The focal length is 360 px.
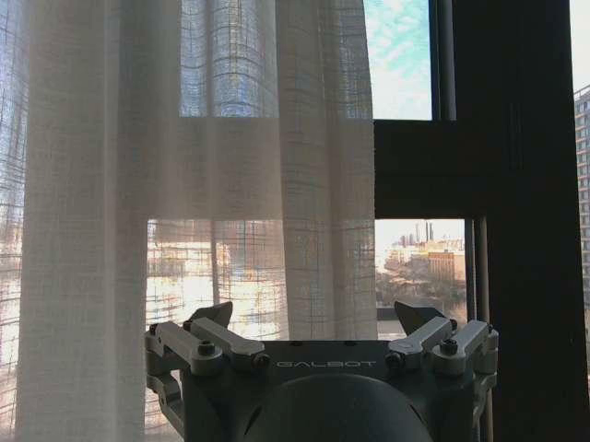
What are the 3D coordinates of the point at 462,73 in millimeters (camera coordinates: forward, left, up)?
(485, -222, 204)

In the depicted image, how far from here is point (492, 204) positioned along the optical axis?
480 mm

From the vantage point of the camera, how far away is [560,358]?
1.553 feet

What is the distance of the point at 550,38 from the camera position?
1.607 feet

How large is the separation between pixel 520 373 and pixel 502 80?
38.9 cm

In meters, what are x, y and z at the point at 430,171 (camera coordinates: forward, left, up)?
(0.477, -0.175, 0.070)

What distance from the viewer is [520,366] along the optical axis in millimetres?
473

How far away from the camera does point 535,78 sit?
0.488 metres

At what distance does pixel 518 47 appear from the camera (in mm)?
489

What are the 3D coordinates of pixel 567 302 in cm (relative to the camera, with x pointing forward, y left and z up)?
(47.5, -35.6, -10.1)

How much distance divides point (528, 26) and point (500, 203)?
0.246 meters

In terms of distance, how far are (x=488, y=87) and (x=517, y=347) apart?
0.346 metres

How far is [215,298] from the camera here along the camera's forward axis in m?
0.389

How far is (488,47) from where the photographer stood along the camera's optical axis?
1.598ft

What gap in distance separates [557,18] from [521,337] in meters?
0.431

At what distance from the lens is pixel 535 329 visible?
475mm

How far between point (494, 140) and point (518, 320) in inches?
9.46

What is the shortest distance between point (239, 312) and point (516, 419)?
391 mm
